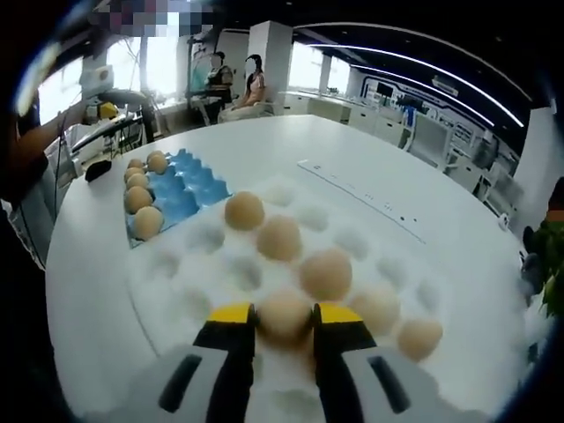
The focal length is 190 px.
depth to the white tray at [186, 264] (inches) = 6
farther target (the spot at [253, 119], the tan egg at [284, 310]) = spot at [253, 119]
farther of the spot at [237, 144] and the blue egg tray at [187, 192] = spot at [237, 144]
